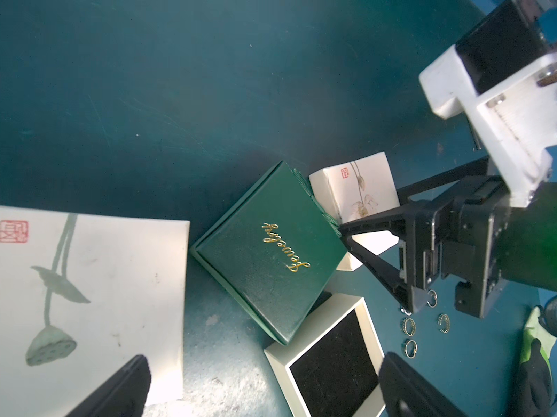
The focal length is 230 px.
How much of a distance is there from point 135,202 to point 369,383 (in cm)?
22.5

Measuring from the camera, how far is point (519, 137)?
0.397ft

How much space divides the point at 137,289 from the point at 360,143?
238 mm

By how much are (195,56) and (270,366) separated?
0.228 m

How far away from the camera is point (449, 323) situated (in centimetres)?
29.9

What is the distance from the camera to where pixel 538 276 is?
0.413 ft

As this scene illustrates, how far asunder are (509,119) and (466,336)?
1.013ft

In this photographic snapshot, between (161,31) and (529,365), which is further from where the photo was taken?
(529,365)

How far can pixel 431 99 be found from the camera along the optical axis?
136mm

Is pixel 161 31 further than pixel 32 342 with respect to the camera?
Yes

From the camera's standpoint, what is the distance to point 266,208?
0.153 meters

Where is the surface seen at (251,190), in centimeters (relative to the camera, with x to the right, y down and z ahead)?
(-1.9, -1.1, 15.7)

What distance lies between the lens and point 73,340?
9.4 cm

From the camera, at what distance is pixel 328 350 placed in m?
0.176

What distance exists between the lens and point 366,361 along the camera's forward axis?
0.193 m

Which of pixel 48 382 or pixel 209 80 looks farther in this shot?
pixel 209 80

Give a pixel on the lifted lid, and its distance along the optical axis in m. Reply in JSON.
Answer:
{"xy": [68, 289], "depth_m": 0.096}

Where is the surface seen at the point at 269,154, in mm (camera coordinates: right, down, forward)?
(-8, -42, 200)
